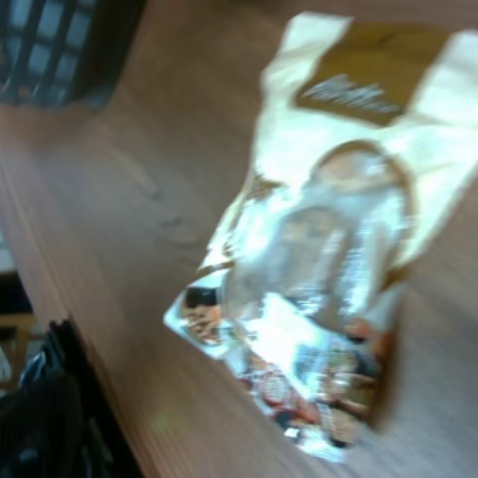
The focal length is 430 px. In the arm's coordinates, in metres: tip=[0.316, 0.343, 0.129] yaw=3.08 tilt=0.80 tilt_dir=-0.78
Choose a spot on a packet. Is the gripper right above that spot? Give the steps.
Packet: pixel (397, 97)
Going straight down, the gripper lands at: (467, 325)
Offset right in the picture ~ -0.026 m
Offset up in the picture ~ 0.111 m
Picture right, in the arm's axes = (cos(yaw), sin(yaw)) = (cos(3.08), sin(3.08)) = (-0.998, 0.062)
Picture up, in the arm's axes = (-sin(yaw), cos(yaw)) = (-0.062, -0.998)
Move = offset right * picture right + offset up * picture up = -0.026 * (-0.998, 0.062) + 0.111 * (-0.062, -0.998) = (0.019, -0.112) m
Goal = tip + move = (0.316, 0.343) + (0.019, -0.112) = (0.335, 0.231) m
Distance to move = sqrt(0.019**2 + (-0.112)**2) = 0.114 m
Lined up (within 0.02 m)? 0.114 >= 0.02, so no
